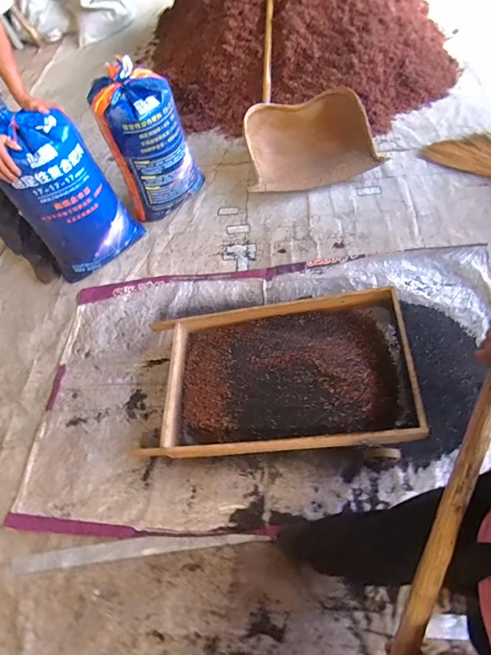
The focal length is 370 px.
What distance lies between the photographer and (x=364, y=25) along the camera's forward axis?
1.782 meters

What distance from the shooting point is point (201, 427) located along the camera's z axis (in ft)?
4.314

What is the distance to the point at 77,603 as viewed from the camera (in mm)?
1189

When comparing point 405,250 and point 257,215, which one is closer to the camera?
point 405,250

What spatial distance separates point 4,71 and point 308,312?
1314 mm

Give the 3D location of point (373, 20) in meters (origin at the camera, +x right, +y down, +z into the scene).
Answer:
(0.677, -1.621, 1.787)

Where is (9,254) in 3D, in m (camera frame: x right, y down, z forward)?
(-1.092, -0.347, 1.781)

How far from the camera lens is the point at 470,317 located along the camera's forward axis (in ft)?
4.472

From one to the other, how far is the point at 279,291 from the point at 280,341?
13.16 inches

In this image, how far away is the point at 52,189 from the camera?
4.366ft

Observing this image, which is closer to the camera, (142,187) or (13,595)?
(13,595)

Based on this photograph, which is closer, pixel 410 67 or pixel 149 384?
pixel 149 384

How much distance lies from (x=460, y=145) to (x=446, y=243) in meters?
0.642

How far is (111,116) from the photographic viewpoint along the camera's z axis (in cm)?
137.5

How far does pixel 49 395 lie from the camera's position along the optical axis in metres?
1.500

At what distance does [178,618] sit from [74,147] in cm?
151.9

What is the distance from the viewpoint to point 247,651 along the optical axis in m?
1.072

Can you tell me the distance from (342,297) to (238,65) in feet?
5.126

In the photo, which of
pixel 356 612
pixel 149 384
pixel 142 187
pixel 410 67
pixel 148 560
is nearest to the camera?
pixel 356 612

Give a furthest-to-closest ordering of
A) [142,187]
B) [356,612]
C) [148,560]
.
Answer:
[142,187], [148,560], [356,612]

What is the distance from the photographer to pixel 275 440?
1162 mm

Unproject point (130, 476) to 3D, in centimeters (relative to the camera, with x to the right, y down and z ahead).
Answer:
(-38.0, 49.2, 131.9)

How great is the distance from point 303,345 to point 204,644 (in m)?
0.872
